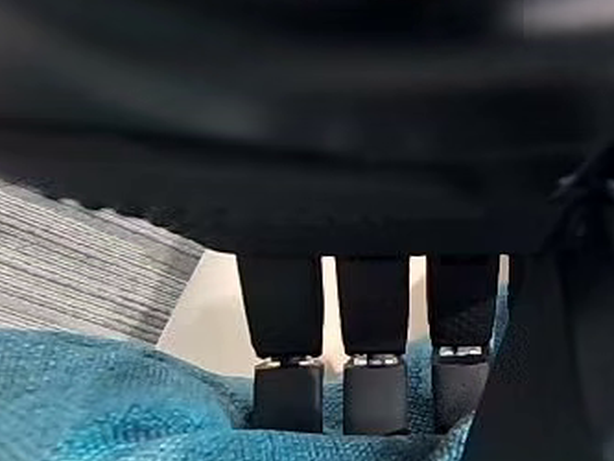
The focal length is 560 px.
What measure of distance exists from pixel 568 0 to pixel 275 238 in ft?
0.164

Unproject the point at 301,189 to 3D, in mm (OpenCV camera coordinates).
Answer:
(0, -4, 65)

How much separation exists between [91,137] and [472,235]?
4.5 cm

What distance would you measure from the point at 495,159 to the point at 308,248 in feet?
0.118

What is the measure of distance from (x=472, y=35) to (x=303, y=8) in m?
0.015

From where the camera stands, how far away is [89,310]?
0.638m

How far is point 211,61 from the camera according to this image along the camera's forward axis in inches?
2.23

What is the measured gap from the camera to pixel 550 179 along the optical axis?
6.0 cm

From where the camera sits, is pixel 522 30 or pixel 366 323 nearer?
pixel 522 30

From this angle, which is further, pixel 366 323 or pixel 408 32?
pixel 366 323

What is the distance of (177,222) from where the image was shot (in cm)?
7.8

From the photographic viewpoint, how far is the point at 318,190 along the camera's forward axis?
0.066 metres

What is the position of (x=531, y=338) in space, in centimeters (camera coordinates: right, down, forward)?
(2.8, 1.3, 6.6)

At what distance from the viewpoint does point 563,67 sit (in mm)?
50

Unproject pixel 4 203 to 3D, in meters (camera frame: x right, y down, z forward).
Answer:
(-0.290, -0.020, 0.648)

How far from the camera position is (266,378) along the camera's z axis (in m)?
0.131

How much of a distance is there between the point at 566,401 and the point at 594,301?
0.012m

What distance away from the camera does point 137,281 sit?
656 mm

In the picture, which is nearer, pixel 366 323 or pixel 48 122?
pixel 48 122

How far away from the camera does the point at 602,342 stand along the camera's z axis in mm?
54
